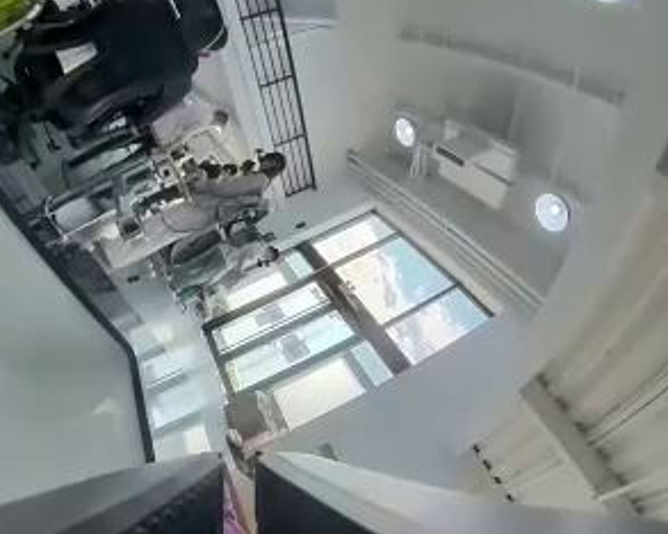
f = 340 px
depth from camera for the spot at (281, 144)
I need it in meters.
6.238 m
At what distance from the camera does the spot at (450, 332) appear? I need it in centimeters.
511.9 cm
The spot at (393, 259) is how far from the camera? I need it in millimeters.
6040 mm
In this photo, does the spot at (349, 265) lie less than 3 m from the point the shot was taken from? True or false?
False
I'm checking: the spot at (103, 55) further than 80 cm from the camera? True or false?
True
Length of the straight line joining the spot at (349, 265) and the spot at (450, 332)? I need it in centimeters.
194.4 cm
